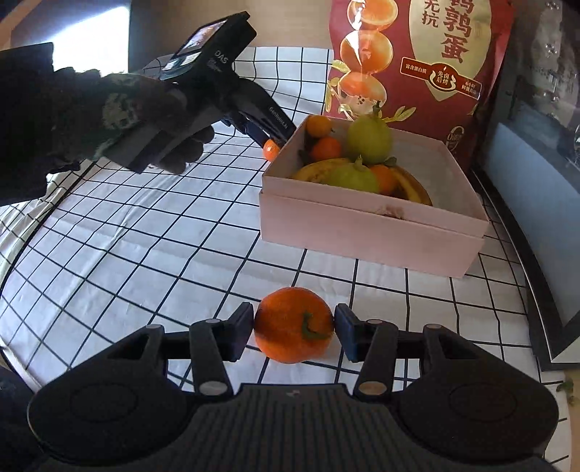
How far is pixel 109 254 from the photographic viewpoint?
0.744ft

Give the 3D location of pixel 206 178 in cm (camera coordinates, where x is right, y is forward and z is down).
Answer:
(-11.5, 33.5, -8.6)

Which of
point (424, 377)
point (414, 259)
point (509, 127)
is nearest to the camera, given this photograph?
point (424, 377)

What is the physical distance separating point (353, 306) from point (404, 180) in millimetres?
166

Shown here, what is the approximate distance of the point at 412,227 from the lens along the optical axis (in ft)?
0.662

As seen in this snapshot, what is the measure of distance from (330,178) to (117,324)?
0.217 metres

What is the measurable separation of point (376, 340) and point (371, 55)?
37.4cm

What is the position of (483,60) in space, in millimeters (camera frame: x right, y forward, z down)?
(252, 229, -244)

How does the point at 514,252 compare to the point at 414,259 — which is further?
the point at 514,252

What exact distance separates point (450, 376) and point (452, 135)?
36.7 cm

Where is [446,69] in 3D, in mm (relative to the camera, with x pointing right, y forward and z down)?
(200, 261, -230)

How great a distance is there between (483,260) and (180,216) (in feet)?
1.096

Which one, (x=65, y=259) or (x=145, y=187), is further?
(x=145, y=187)

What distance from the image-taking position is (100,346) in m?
0.157

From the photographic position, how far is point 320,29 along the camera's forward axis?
36.6 centimetres

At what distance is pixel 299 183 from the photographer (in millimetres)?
202

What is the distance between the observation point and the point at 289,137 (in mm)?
272

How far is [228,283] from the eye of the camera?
213 mm

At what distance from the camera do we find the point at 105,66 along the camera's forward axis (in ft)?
1.154

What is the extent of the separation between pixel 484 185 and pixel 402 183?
0.552 ft

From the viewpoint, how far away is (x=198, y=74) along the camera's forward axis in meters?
0.181

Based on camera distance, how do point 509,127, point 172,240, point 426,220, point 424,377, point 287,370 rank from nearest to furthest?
point 424,377
point 287,370
point 426,220
point 172,240
point 509,127

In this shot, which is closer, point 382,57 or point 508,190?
point 508,190
